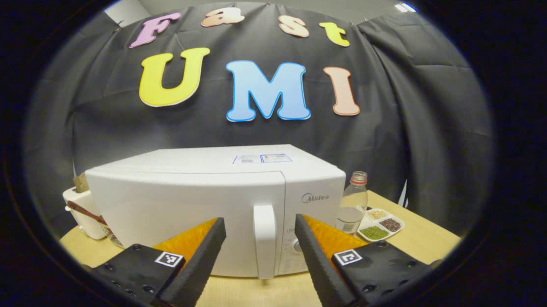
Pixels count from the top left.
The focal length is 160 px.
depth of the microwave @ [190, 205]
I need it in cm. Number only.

15.5

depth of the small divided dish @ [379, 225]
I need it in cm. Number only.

35.3

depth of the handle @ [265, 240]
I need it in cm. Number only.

14.5

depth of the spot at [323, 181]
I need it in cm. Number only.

17.0

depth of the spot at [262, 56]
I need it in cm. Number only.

60.8

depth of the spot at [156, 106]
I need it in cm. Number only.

49.2

